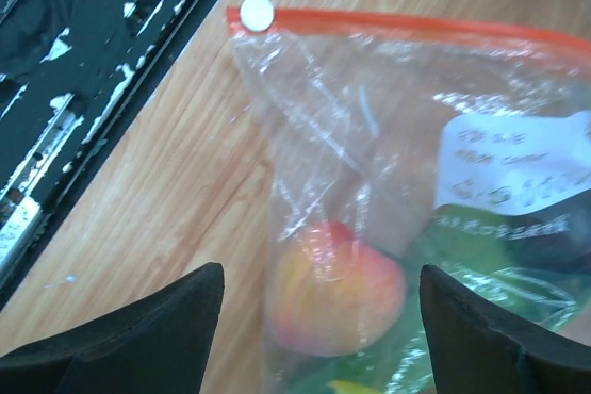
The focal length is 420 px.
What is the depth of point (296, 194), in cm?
26.2
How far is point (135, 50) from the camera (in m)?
0.229
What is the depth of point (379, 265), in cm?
22.1
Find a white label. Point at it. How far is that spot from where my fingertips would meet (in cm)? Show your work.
Where the fingertips would meet: at (319, 275), depth ≈ 14.9 cm
White label: at (512, 165), depth ≈ 20.3 cm
Forward = object depth - fingertip depth = 20.3 - 14.9 = 5.4 cm
Right of the fingertips ≈ 9.3 cm
Down from the fingertips ≈ -4.7 cm
Straight-line distance = √(forward² + right² + down²) = √(5.4² + 9.3² + (-4.7)²) = 11.7 cm
